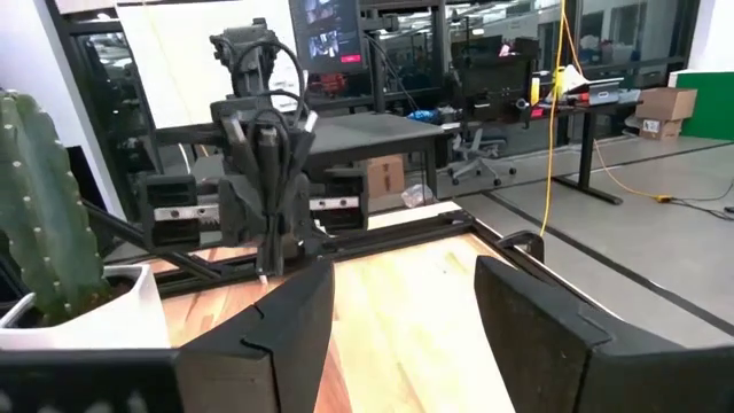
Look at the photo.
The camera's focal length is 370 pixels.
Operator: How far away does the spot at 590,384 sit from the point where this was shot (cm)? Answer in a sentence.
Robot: The estimated depth of the spot at 590,384 from the camera is 5.9cm.
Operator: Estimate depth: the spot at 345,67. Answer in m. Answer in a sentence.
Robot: In camera coordinates, the spot at 345,67 has a depth of 1.098m.
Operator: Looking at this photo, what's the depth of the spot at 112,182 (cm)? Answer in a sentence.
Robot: Seen from the camera, the spot at 112,182 lies at a depth of 333.2cm.
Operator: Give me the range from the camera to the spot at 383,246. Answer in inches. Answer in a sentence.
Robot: In this image, the depth of the spot at 383,246 is roughly 28.4in.
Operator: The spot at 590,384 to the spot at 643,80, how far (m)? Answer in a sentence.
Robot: Taking depth into account, the spot at 590,384 and the spot at 643,80 are 5.281m apart.
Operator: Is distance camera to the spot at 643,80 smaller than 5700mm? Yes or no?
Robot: yes
